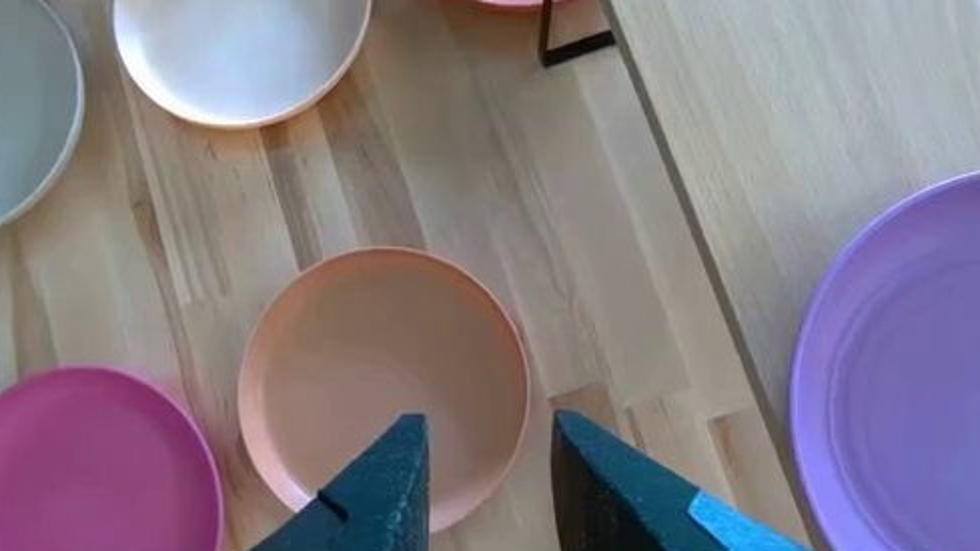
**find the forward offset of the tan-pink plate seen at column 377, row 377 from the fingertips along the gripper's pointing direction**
29.7 centimeters

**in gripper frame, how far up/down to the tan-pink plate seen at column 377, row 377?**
12.5 centimeters down

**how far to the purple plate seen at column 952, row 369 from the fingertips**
25.4 centimeters

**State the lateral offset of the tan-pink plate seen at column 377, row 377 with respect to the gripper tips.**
4.6 centimeters left

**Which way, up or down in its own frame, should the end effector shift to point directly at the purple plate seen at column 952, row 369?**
down

